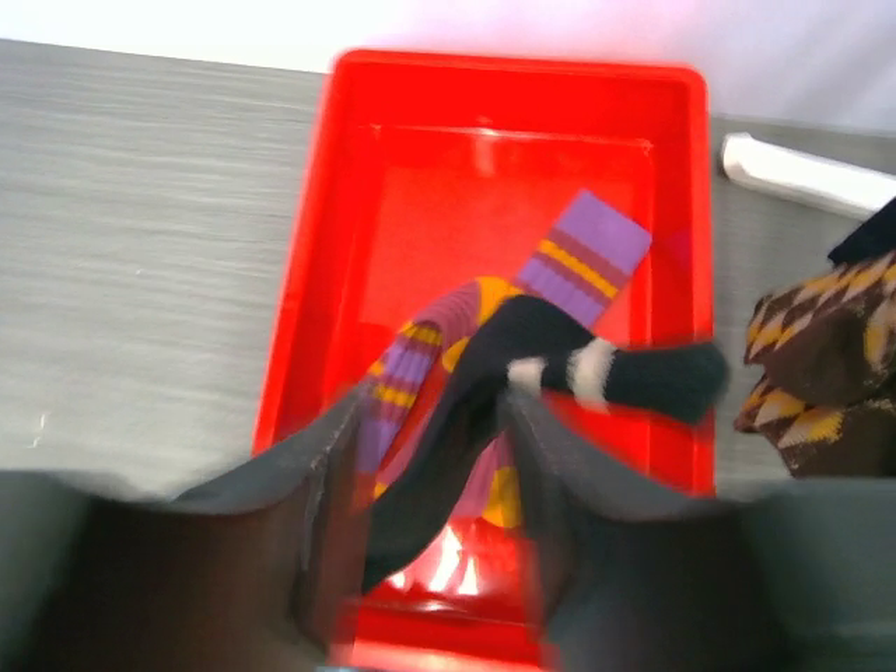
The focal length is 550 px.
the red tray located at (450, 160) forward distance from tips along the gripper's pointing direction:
35.3 centimetres
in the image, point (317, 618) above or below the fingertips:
below
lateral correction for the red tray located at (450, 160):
0.1 centimetres to the right
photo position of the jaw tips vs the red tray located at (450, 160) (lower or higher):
lower
